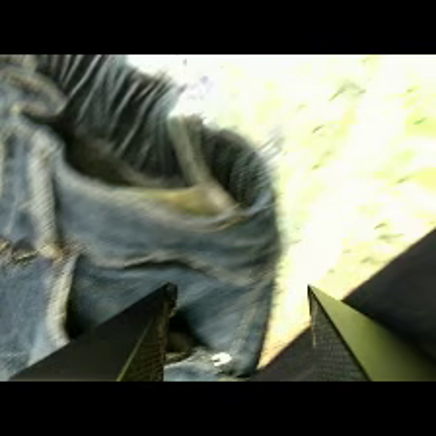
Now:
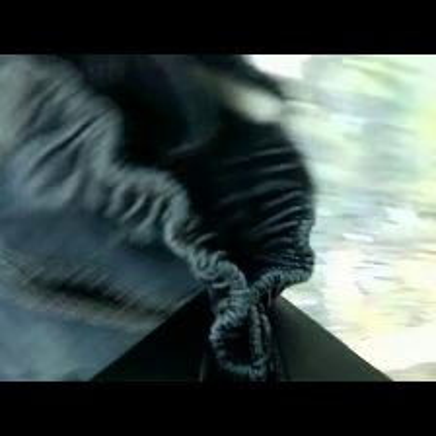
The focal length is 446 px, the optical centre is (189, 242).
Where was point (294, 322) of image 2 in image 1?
on the gripper
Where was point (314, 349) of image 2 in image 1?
on the gripper
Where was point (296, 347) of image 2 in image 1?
on the gripper
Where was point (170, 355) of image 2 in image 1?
on the gripper
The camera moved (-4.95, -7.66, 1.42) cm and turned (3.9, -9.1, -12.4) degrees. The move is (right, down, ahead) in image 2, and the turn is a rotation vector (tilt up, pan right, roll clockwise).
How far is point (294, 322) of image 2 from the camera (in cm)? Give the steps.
In image 1: it moves with the camera, so can't triangulate
Estimated depth ≈ 13.0 cm
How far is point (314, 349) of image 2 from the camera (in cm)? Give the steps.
In image 1: it moves with the camera, so can't triangulate
Estimated depth ≈ 11.3 cm
